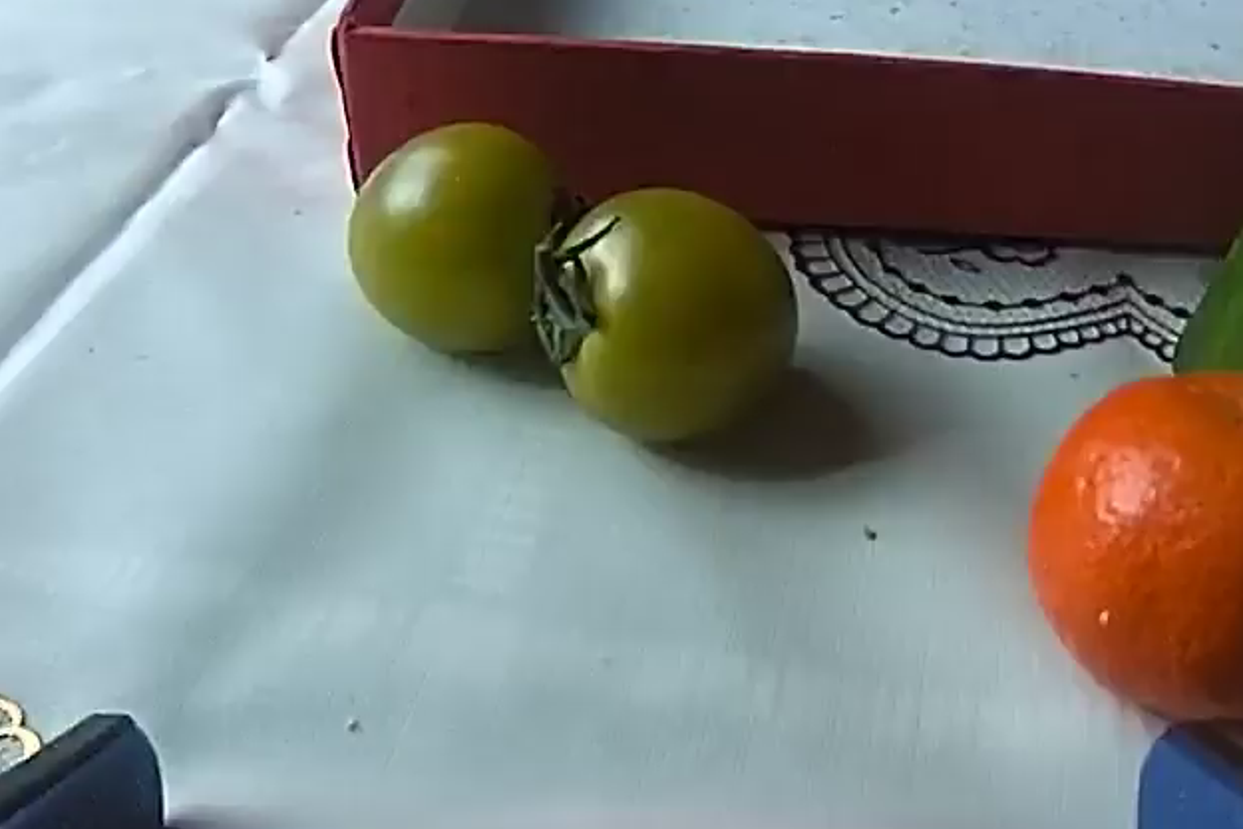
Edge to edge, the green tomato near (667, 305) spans 33 millimetres.
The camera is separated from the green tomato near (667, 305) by 190 millimetres.
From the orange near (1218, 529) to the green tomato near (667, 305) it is 76 millimetres.
